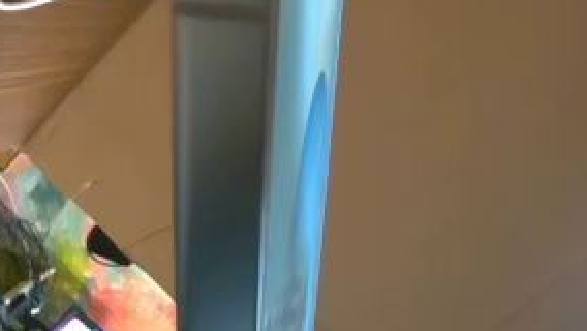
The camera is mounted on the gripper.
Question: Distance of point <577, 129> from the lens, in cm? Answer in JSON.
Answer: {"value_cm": 85.1}

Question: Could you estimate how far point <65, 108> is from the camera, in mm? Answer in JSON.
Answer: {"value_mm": 959}

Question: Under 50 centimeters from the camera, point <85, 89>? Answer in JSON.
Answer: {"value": false}

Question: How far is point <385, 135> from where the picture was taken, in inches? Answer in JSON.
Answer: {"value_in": 34.9}

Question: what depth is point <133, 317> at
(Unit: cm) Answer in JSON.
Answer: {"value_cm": 263.6}

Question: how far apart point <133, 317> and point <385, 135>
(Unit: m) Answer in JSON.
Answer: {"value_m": 2.014}

